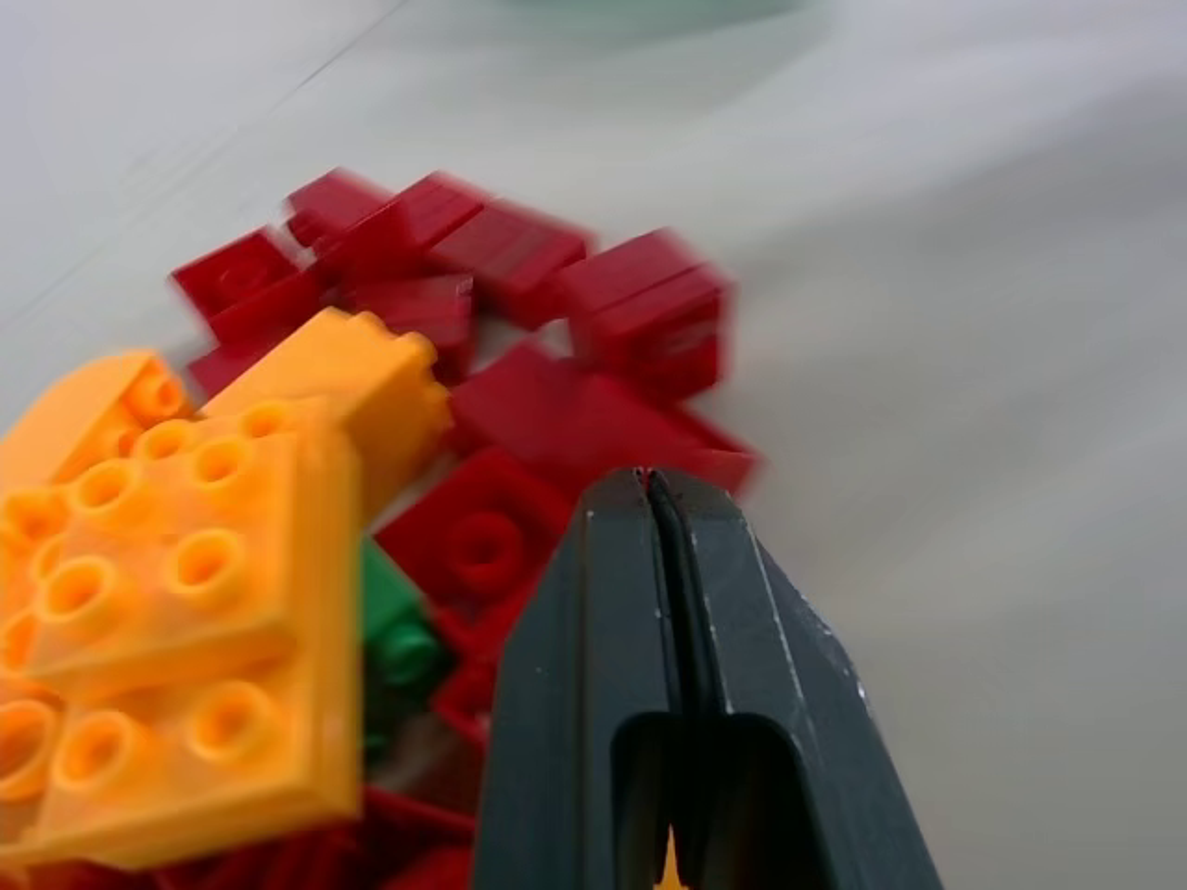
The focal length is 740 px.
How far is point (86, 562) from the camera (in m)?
0.101
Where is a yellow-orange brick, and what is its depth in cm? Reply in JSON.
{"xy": [344, 356], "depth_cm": 15.1}
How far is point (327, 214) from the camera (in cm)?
20.0
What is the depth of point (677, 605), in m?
0.068
